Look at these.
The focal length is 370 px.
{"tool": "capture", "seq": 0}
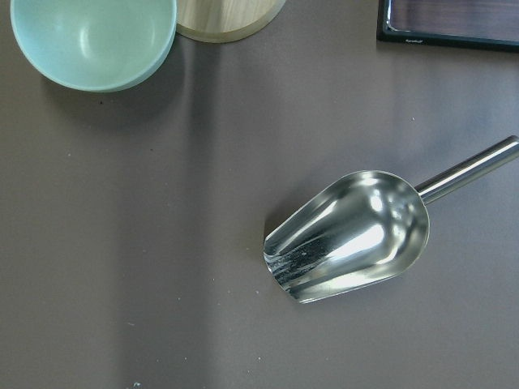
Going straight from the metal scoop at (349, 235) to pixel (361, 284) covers four centimetres.
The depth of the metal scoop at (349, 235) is thirty-three centimetres.
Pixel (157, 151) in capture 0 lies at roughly thirty-six centimetres from the camera.
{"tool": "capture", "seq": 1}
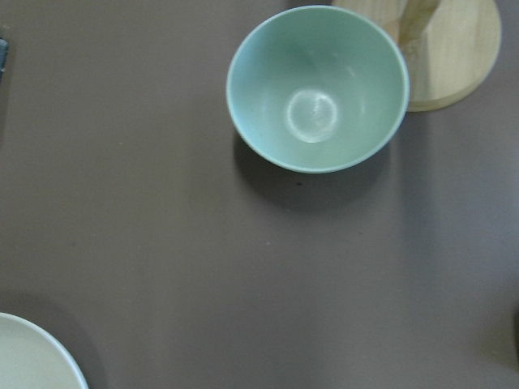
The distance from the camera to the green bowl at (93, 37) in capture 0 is thirty-five centimetres.
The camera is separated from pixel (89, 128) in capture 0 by thirty-six centimetres.
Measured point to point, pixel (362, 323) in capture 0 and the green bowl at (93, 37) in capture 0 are thirty-seven centimetres apart.
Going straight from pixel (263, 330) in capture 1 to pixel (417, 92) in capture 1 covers twenty-four centimetres.
